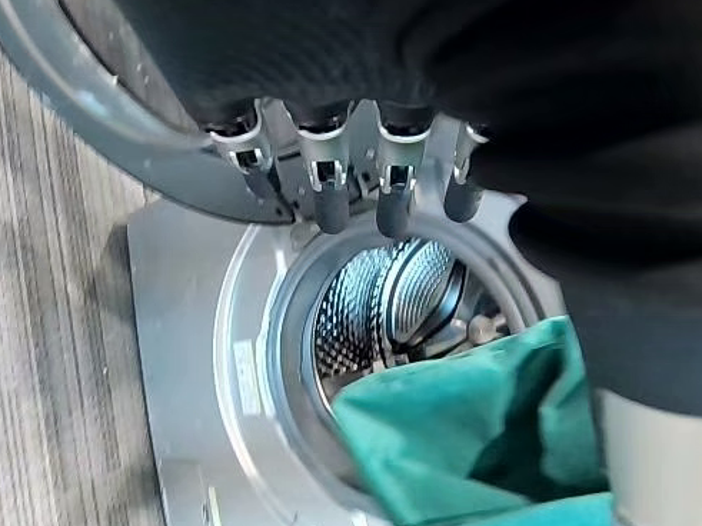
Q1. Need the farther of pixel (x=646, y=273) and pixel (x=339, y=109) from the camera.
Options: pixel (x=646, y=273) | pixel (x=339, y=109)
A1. pixel (x=339, y=109)

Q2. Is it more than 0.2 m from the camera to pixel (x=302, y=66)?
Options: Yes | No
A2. No

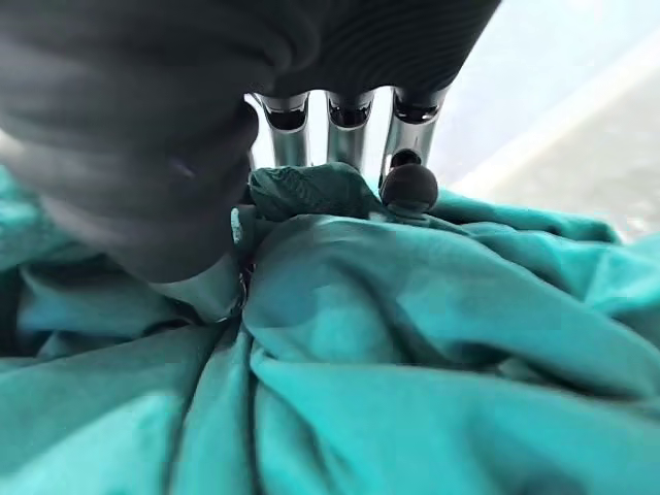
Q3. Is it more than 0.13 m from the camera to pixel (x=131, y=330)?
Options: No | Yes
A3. No

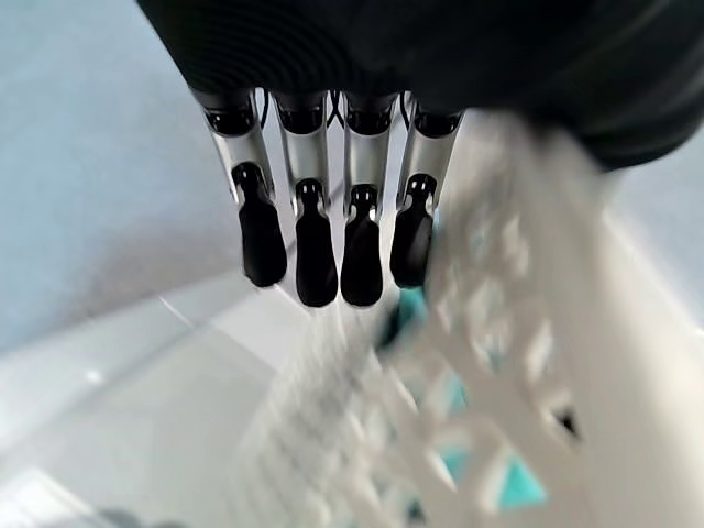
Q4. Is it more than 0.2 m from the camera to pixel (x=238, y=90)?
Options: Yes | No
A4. No

